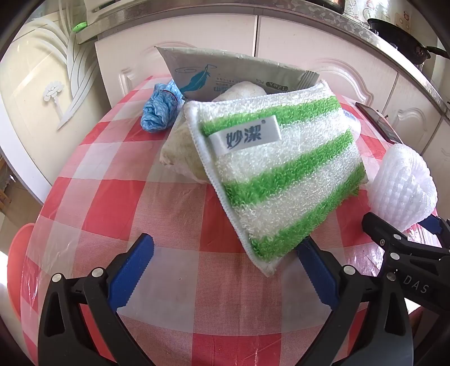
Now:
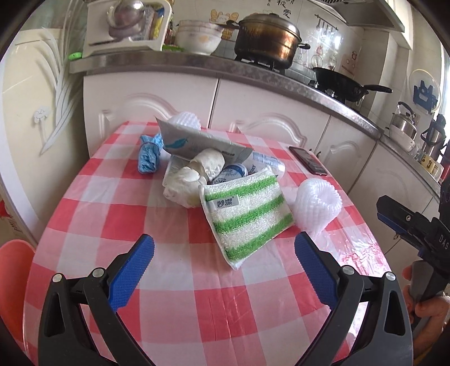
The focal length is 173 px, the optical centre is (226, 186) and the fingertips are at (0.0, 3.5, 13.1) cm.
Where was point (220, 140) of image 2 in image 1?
[261, 61]
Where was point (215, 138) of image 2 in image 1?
[252, 59]
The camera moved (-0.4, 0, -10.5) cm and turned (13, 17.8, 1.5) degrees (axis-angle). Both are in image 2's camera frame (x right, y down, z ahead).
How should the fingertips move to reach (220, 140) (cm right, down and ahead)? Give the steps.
In image 1: (261, 61)
Lens distortion: too large to triangulate
Estimated depth ~ 22.9 cm
Right of the camera = (x - centre x) * depth / focal length = (220 - 226) * 22.9 / 173 = -0.8 cm
Down from the camera = (y - centre y) * depth / focal length = (140 - 186) * 22.9 / 173 = -6.1 cm
From the fingertips = (right, down, depth) - fingertips = (-0.8, -6.1, 22.9) - (0.0, 3.5, 13.1) = (-0.8, -9.6, 9.8) cm
Between the fingers? no
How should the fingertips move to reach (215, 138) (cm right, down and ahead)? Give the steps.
In image 1: (252, 59)
Lens distortion: too large to triangulate
Estimated depth ~ 22.8 cm
Right of the camera = (x - centre x) * depth / focal length = (215 - 226) * 22.8 / 173 = -1.4 cm
Down from the camera = (y - centre y) * depth / focal length = (138 - 186) * 22.8 / 173 = -6.3 cm
From the fingertips = (right, down, depth) - fingertips = (-1.4, -6.3, 22.8) - (0.0, 3.5, 13.1) = (-1.4, -9.8, 9.7) cm
Between the fingers? no
